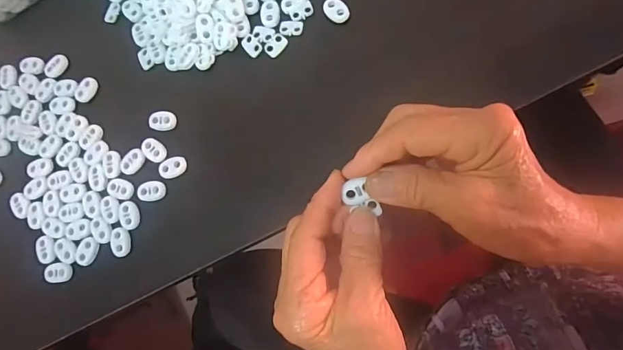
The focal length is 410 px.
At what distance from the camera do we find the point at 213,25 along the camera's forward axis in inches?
12.81

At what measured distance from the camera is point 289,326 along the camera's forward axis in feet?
0.690

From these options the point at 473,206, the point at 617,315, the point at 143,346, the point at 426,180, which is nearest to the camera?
the point at 473,206

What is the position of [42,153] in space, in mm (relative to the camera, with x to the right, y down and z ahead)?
(-224, -18, 340)

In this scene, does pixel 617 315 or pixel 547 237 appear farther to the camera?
pixel 617 315

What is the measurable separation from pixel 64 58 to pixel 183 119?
0.131m

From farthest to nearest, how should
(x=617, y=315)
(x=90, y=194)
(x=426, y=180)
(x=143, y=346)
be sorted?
(x=143, y=346) → (x=90, y=194) → (x=617, y=315) → (x=426, y=180)

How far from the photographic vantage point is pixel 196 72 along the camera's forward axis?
12.97 inches

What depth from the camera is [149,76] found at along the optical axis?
33.7 centimetres

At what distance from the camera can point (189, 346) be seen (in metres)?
1.025

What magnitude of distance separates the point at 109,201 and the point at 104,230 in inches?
0.89

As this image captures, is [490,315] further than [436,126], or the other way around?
[490,315]

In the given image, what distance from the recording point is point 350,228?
0.762 feet

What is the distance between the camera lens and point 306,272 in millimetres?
213

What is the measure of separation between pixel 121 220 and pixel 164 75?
0.396ft

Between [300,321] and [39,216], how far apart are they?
0.819 ft

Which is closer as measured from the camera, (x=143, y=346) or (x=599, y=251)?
(x=599, y=251)

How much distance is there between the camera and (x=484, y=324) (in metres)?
0.317

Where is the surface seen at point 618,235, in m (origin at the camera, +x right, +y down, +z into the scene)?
(0.152, 0.030, 0.202)

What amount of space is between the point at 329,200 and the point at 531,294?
0.205 m

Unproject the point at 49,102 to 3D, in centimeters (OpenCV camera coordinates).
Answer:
(-22.3, -6.2, 34.8)

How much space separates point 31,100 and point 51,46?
5.2 centimetres

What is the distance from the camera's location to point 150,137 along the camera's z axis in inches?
12.74
